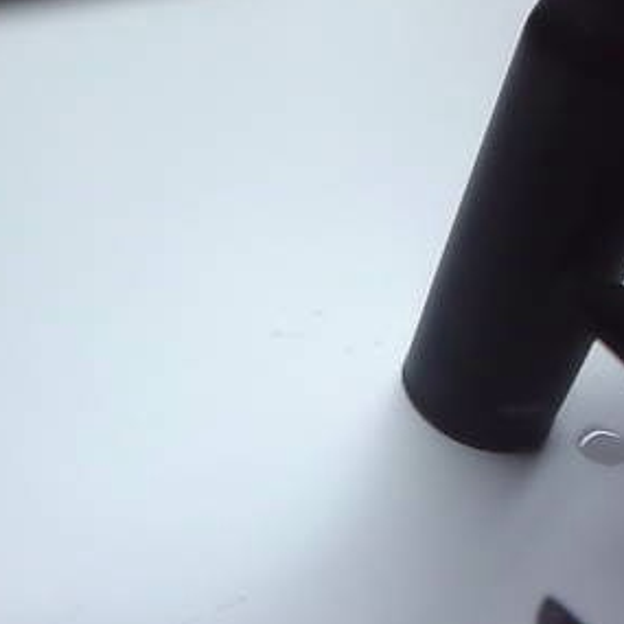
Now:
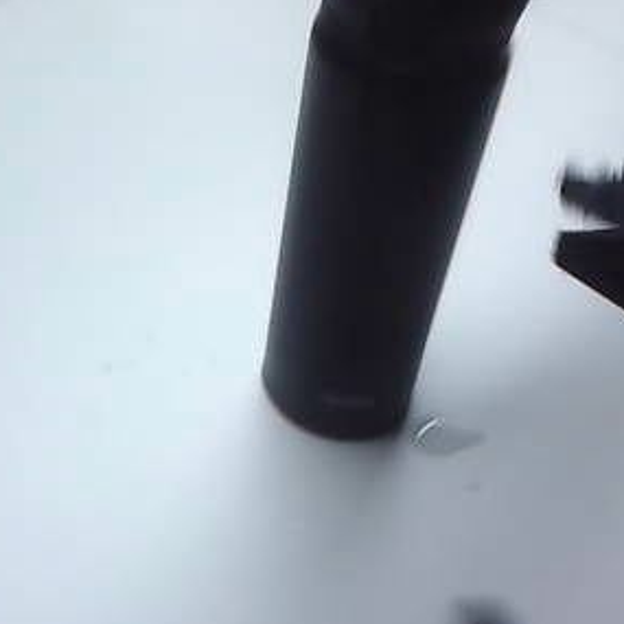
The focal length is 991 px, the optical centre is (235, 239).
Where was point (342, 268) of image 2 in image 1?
[530, 258]
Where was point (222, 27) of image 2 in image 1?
[381, 54]
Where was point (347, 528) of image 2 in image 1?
[490, 521]
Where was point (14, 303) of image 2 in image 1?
[178, 268]
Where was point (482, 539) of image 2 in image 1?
out of view
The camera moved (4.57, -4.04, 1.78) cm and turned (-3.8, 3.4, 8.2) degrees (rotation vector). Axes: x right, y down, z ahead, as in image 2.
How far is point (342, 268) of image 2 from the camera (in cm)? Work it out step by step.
Same point in image 1: (530, 258)
Lens distortion: small
Without the rotation = (530, 258) rotated by (3.8, -3.4, -8.2) degrees = (463, 155)
Shift in x = 463 − 342 = 121 px
Pixels from centre = 463 − 235 = 228 px
Depth = (focal length × move right − pixels from centre × move ahead) ÷ shift = (991 × 4.57 − 228 × 1.78) ÷ 121 = (4528.87 − 405.84) ÷ 121 = 4123.03 ÷ 121 = 34.1 cm
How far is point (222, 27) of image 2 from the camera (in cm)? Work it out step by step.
Same point in image 1: (381, 54)
Lens distortion: small
Without the rotation = (381, 54) rotated by (3.8, -3.4, -8.2) degrees = (291, -28)
Shift in x = 291 − 222 = 69 px
Pixels from centre = 291 − 235 = 56 px
Depth = (focal length × move right − pixels from centre × move ahead) ÷ shift = (991 × 4.57 − 56 × 1.78) ÷ 69 = (4528.87 − 99.68) ÷ 69 = 4429.19 ÷ 69 = 64.2 cm
